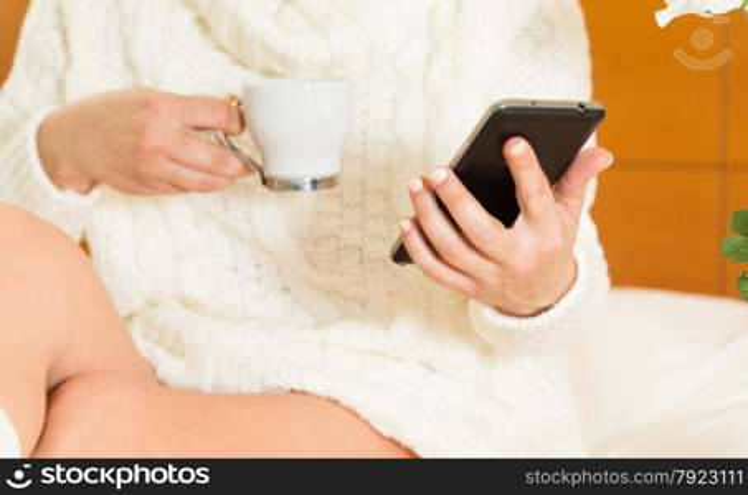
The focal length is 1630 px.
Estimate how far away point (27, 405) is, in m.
0.951
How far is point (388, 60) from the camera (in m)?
1.132
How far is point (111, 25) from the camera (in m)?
1.229
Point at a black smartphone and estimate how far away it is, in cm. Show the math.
Position in the image: (532, 126)
Endpoints: (390, 253), (590, 101)
Apparent size = sqrt((590 - 390)**2 + (253 - 101)**2) = 251 px
True size ~ 14.4 cm
Depth = focal length * true size / apparent size = 1630 * 14.4 / 251 = 93.5 cm
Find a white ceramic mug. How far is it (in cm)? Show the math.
Position in the image: (296, 131)
Endpoints: (268, 187), (324, 80)
Apparent size = sqrt((324 - 268)**2 + (187 - 80)**2) = 121 px
True size ~ 7.5 cm
Depth = focal length * true size / apparent size = 1630 * 7.5 / 121 = 101.0 cm
